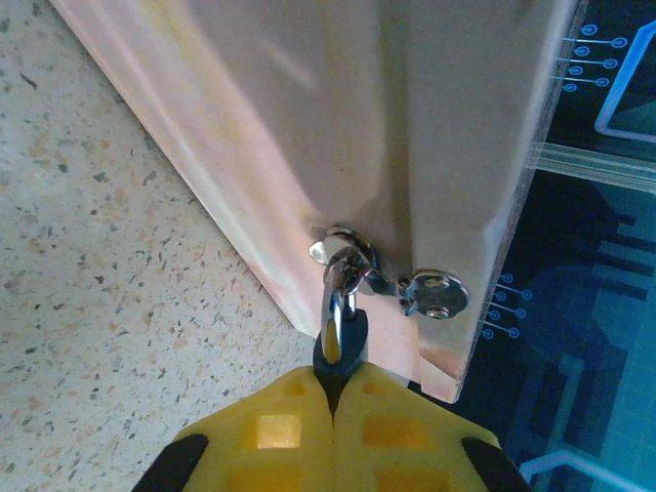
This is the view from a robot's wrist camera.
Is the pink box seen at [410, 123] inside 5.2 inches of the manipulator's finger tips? Yes.
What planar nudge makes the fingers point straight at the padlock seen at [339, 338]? Right 0.1 inches / up 0.6 inches.
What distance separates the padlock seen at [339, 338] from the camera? About 3.4 inches.
